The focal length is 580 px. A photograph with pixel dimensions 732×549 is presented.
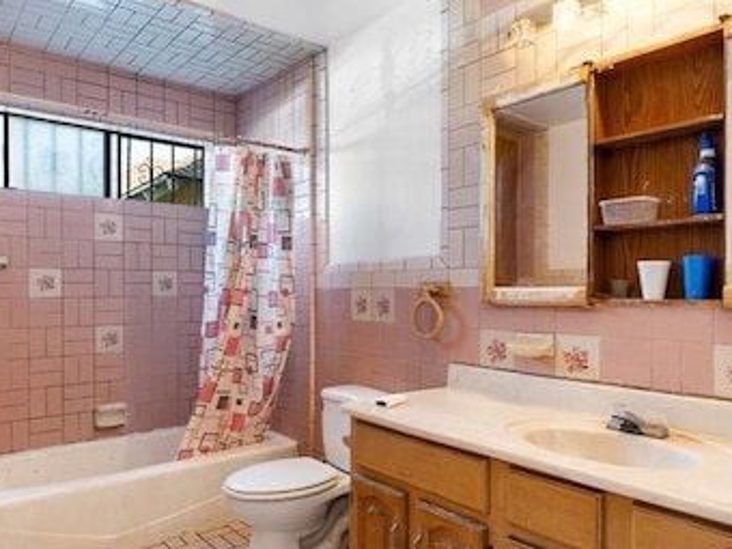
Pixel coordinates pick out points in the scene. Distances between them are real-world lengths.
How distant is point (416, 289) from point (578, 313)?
749 mm

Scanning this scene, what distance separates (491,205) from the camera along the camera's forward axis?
2.17 metres

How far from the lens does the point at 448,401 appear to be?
2012mm

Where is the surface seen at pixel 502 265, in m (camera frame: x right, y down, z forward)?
(0.51, -0.02, 2.15)

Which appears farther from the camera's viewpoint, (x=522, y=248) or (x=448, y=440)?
(x=522, y=248)

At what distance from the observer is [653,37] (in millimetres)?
1786

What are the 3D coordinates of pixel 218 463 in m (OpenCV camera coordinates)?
(-0.73, 0.95, 2.80)

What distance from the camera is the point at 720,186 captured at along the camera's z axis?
1.62m

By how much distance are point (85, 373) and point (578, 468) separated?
2799 millimetres

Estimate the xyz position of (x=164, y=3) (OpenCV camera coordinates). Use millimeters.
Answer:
(-896, -1193, 2659)

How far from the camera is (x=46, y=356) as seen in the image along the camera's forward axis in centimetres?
305

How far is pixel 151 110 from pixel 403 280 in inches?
78.5

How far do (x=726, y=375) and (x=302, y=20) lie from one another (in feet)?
7.54

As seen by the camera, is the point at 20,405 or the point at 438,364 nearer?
the point at 438,364

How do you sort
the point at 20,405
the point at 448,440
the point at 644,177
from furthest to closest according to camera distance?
the point at 20,405
the point at 644,177
the point at 448,440

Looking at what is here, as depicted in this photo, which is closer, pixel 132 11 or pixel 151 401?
pixel 132 11

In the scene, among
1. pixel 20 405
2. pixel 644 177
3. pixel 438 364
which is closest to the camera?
pixel 644 177

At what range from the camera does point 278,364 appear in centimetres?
301

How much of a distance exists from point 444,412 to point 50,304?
234cm

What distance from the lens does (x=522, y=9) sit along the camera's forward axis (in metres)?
2.16

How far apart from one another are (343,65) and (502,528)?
2352 millimetres

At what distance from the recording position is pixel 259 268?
308 cm

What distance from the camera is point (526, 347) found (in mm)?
2019
